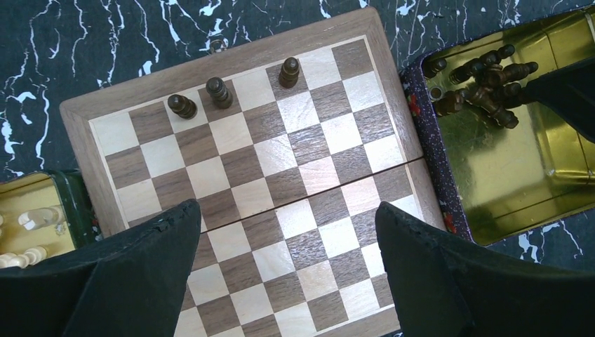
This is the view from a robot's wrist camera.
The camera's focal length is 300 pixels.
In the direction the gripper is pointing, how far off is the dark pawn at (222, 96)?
110 millimetres.
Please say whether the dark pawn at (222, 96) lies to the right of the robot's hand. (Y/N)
N.
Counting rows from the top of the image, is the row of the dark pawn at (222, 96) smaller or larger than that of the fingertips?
Smaller.
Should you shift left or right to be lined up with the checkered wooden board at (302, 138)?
Right.
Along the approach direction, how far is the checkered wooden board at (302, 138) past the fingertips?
110 millimetres.
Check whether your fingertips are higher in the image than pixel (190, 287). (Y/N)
Y.
